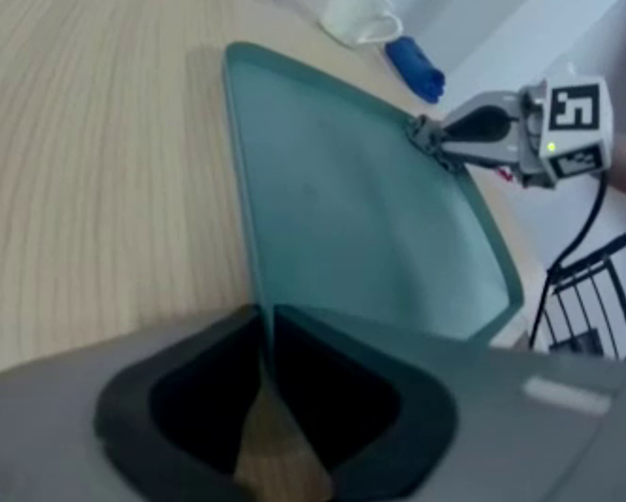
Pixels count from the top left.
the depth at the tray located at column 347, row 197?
19.2 centimeters

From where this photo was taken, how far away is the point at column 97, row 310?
7.9 centimeters

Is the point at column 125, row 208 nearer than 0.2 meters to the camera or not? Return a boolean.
True

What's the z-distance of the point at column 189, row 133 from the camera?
12.6 centimeters

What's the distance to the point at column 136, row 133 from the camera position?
10.5 centimeters

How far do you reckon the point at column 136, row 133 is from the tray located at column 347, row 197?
13.7 centimeters

